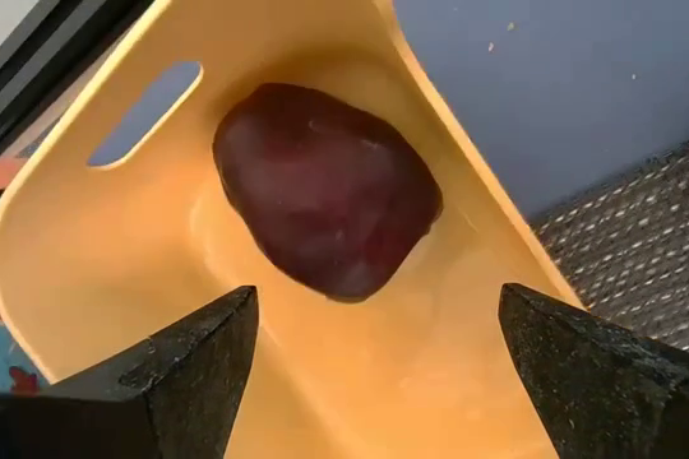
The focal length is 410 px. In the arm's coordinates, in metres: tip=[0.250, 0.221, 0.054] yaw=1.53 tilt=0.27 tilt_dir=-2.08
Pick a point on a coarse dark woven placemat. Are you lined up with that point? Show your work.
Coarse dark woven placemat: pixel (656, 268)
Going straight down, the gripper lands at: (397, 281)
Offset right in the picture: about 0.087 m
Offset up in the picture: about -0.001 m
Picture right, in the arm's axes = (cos(yaw), sin(yaw)) = (cos(1.53), sin(1.53)) = (0.041, 0.999)
Picture up, in the arm's axes = (-sin(yaw), cos(yaw)) = (-0.999, 0.041)
Move = offset right * picture right + offset up * picture up = 0.087 * (0.041, 0.999) + (-0.001) * (-0.999, 0.041) = (0.005, 0.087) m
Target = tip + move = (0.250, 0.221) + (0.005, 0.087) = (0.255, 0.308) m
Length of the move = sqrt(0.005^2 + 0.087^2) = 0.087 m
Lined up (within 0.02 m)? 0.087 >= 0.02, so no
